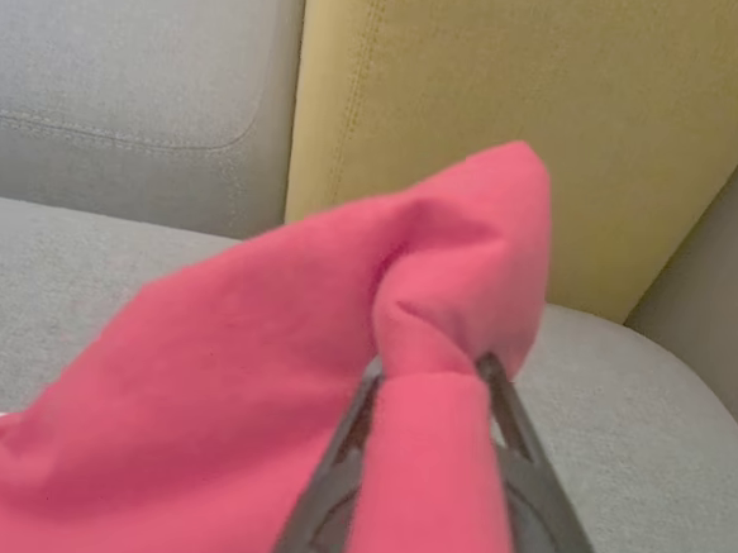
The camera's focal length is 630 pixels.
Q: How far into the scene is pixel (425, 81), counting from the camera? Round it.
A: Approximately 38 centimetres.
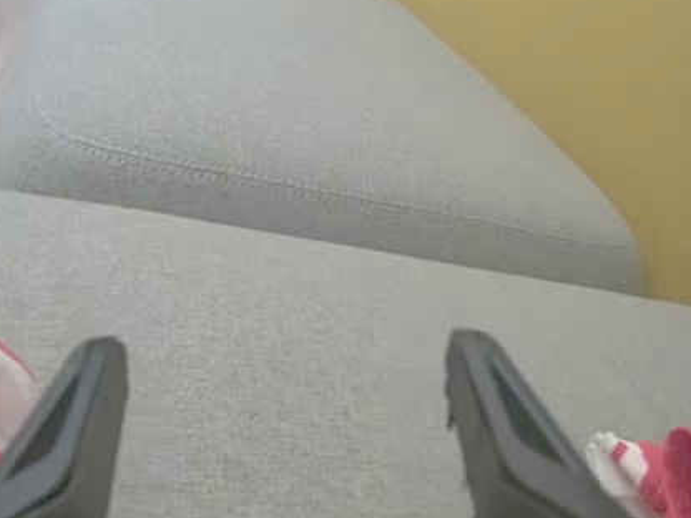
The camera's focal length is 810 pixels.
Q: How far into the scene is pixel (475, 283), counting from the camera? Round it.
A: Approximately 45 centimetres.
